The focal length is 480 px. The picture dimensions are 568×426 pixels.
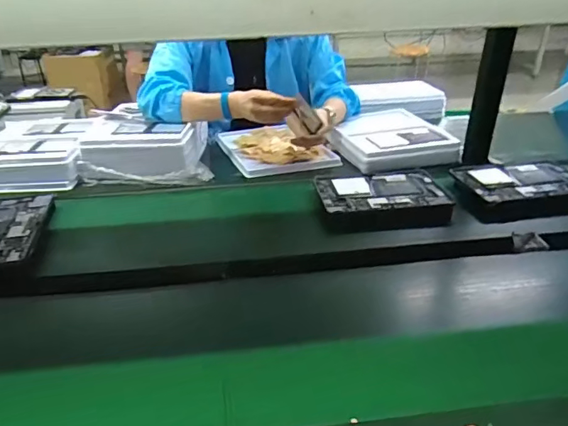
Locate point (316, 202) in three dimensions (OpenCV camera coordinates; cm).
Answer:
(6.2, -1.9, 94.7)

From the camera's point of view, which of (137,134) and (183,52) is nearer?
(137,134)

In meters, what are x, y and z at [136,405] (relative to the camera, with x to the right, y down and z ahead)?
(-0.234, 0.304, 0.725)

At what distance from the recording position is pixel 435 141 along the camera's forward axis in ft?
3.823

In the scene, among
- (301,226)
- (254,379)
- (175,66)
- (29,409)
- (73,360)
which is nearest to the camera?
(29,409)

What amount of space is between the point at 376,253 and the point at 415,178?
30.5 centimetres

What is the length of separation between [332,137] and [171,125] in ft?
1.413

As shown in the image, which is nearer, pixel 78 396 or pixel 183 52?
pixel 78 396

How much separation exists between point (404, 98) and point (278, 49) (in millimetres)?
524

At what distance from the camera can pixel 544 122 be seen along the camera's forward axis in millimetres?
1615

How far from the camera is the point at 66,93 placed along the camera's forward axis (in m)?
1.766

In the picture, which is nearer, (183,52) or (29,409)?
(29,409)

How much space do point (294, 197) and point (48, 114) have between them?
3.564ft

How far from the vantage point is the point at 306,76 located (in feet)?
4.534

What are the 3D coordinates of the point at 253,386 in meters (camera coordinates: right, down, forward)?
(-0.052, 0.291, 0.782)

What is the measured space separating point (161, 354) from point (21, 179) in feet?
1.817

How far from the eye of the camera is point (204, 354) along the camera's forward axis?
794 millimetres

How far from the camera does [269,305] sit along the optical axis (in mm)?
832

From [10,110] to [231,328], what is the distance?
1.160 meters

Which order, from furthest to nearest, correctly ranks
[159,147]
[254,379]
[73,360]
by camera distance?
[159,147], [254,379], [73,360]

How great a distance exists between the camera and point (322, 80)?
4.541 ft

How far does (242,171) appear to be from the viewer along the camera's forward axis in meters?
1.118

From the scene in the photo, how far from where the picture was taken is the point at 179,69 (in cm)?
122.5
